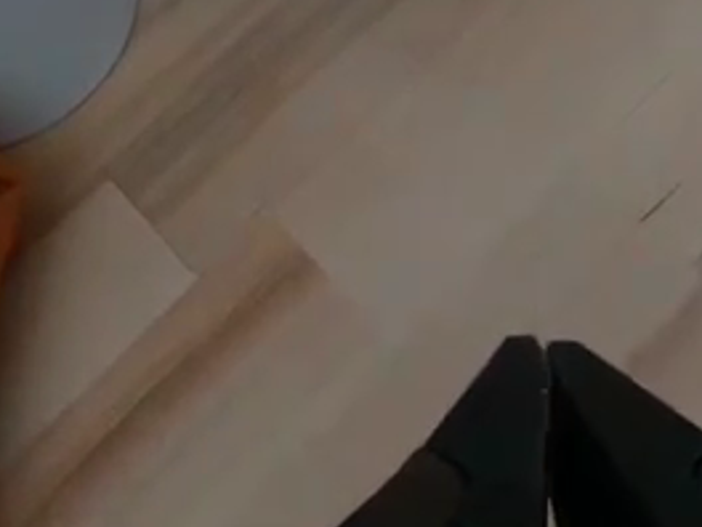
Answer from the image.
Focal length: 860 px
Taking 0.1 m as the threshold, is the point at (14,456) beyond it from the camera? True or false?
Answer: True
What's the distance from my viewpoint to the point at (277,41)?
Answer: Roughly 0.248 m
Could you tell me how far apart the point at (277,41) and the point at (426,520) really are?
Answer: Roughly 0.204 m
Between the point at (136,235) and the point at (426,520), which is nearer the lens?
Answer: The point at (426,520)
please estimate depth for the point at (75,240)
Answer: Roughly 0.250 m
